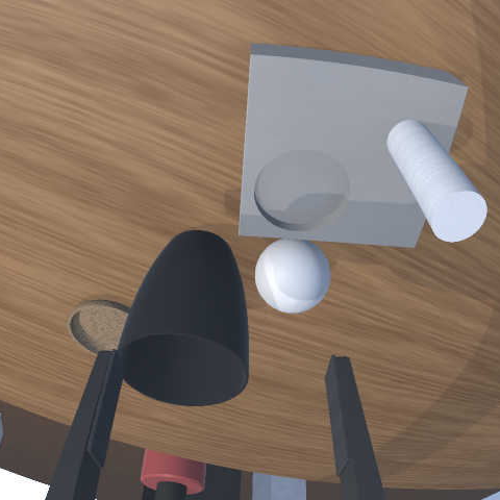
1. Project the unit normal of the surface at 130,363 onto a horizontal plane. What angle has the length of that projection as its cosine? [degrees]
1
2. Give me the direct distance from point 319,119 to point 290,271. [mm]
80
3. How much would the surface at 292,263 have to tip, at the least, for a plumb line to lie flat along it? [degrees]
29
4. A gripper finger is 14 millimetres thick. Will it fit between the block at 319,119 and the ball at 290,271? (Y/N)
N
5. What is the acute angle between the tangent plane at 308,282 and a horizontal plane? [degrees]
37
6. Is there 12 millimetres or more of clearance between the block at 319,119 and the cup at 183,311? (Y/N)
Y
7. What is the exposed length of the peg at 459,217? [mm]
59
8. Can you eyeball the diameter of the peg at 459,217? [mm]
21
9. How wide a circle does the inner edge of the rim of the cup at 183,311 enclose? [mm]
62
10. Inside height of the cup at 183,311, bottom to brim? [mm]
76
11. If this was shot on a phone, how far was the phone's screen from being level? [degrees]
40
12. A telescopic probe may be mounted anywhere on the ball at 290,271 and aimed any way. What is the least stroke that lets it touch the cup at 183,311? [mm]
7
